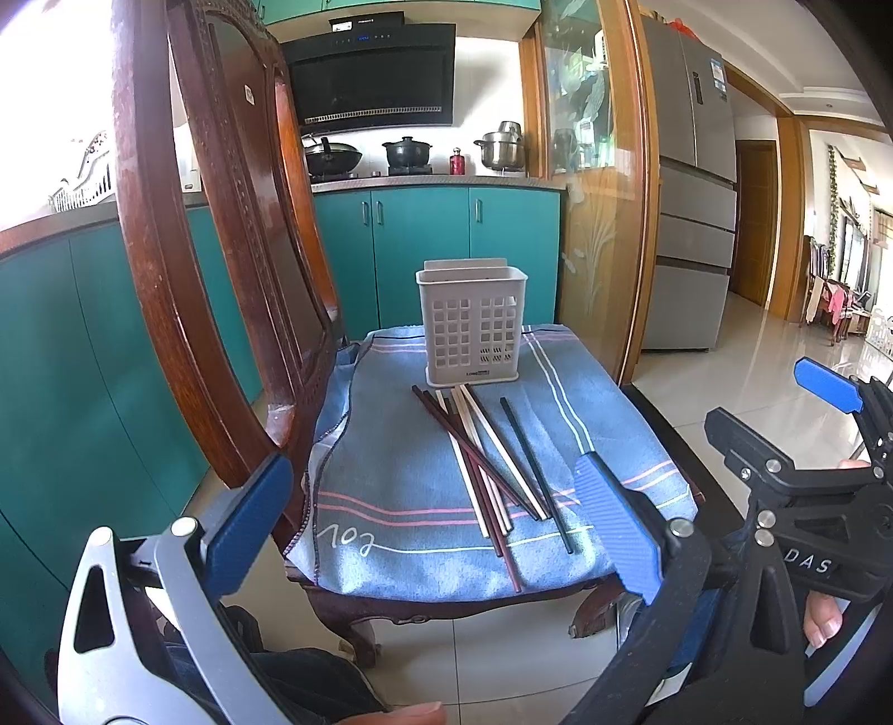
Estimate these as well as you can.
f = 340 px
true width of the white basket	5.2 inches
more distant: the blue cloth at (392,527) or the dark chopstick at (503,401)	The dark chopstick
